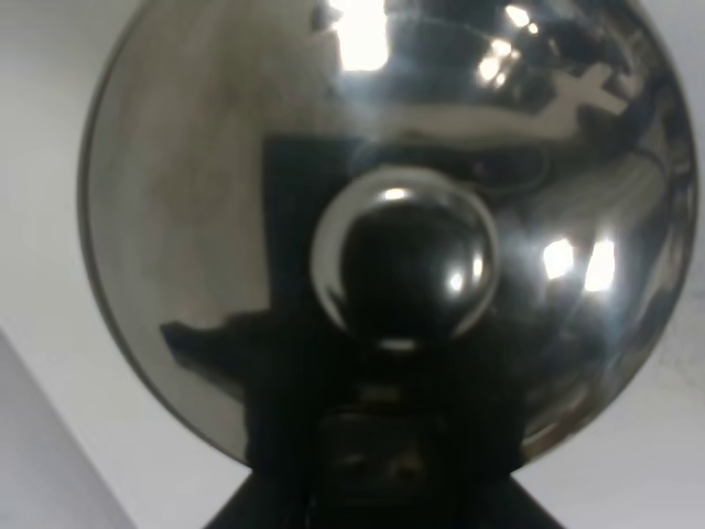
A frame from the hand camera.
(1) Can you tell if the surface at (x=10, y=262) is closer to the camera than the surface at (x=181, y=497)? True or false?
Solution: true
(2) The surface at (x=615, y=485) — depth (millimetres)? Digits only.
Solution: 281
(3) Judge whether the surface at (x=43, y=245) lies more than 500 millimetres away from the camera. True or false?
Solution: false
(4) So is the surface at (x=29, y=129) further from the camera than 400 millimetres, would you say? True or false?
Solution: false
